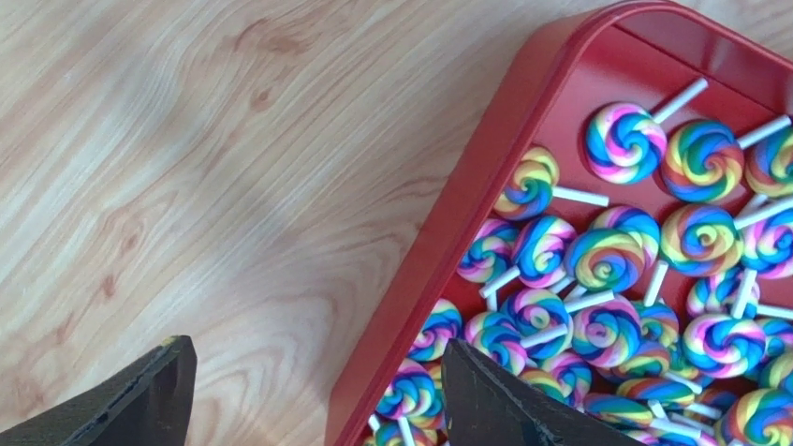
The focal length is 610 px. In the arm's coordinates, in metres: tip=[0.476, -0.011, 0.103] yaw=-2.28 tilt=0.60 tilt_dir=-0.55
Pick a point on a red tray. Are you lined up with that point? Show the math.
Red tray: at (618, 53)
Spot straight below the gripper: (346, 266)
Error right in the image ≈ 0.089 m
Error up in the image ≈ 0.078 m
Image right, in the arm's axes = (cos(yaw), sin(yaw)) = (cos(-2.28), sin(-2.28)) = (-0.651, -0.759)
Image up, in the arm's axes = (-sin(yaw), cos(yaw)) = (0.759, -0.651)
Move = error right × image right + error up × image up = 0.089 × (-0.651, -0.759) + 0.078 × (0.759, -0.651) = (0.001, -0.118) m
Goal = tip + move = (0.476, -0.011) + (0.001, -0.118) = (0.477, -0.129) m
Distance to move = √(0.001² + (-0.118)²) = 0.118 m
Lined up (within 0.02 m)? 0.118 ≥ 0.02, so no
